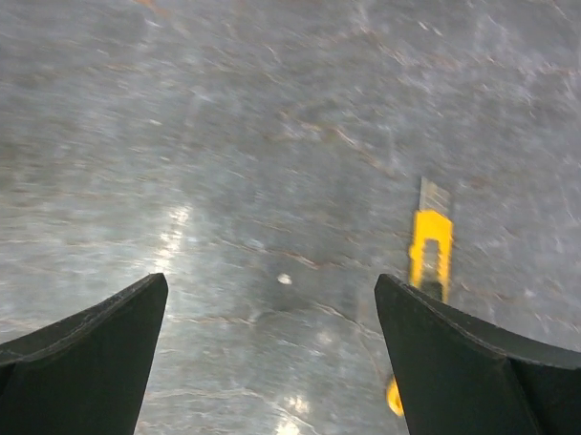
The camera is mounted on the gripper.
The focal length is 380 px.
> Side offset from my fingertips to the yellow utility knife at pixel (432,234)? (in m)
0.102 right
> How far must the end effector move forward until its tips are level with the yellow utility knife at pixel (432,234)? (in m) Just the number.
0.068
